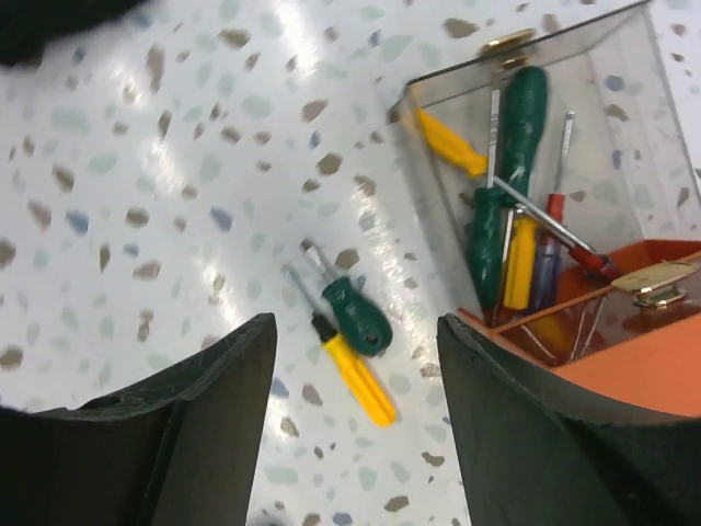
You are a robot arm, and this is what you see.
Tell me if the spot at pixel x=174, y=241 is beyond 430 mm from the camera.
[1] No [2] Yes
[1]
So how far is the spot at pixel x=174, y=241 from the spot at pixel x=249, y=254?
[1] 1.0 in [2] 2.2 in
[2]
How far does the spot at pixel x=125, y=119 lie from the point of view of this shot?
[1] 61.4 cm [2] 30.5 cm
[2]
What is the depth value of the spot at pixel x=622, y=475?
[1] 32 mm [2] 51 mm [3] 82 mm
[2]
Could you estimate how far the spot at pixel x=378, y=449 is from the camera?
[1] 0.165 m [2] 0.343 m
[2]
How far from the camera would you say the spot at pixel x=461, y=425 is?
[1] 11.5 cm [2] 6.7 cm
[1]
